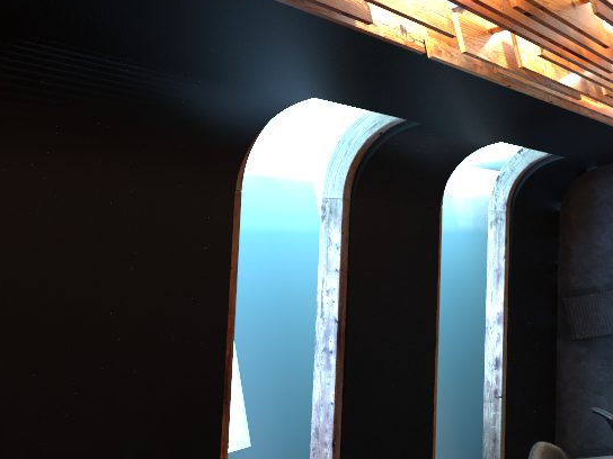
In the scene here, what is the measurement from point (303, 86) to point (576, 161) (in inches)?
221

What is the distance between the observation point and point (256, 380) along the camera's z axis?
25.6 feet

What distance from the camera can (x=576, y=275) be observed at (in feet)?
36.9

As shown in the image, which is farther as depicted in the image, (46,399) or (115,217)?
(115,217)

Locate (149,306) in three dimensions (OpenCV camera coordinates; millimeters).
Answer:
(-833, 403, 5291)

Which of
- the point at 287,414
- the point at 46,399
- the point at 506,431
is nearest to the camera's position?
the point at 46,399

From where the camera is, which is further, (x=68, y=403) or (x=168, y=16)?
(x=68, y=403)

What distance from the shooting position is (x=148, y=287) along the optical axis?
5273mm

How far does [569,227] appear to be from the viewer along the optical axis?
1128 cm

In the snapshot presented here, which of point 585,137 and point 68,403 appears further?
point 585,137

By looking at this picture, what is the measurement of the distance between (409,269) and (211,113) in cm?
316

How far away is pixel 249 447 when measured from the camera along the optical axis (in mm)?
7550

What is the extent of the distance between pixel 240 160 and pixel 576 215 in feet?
20.9

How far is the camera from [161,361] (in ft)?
17.8

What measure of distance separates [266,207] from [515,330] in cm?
319

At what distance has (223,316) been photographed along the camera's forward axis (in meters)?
5.88

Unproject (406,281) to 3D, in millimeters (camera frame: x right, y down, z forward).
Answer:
(780, 399, 7975)

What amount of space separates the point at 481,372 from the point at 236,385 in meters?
4.64

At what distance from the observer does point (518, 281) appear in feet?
33.5

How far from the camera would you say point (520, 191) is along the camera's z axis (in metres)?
10.0

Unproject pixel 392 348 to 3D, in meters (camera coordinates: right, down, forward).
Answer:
(0.65, 0.89, 7.82)

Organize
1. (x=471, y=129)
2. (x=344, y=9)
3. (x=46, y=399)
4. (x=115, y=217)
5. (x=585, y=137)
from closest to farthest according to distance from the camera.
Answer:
1. (x=344, y=9)
2. (x=46, y=399)
3. (x=115, y=217)
4. (x=471, y=129)
5. (x=585, y=137)

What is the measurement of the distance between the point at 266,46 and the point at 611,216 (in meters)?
7.42
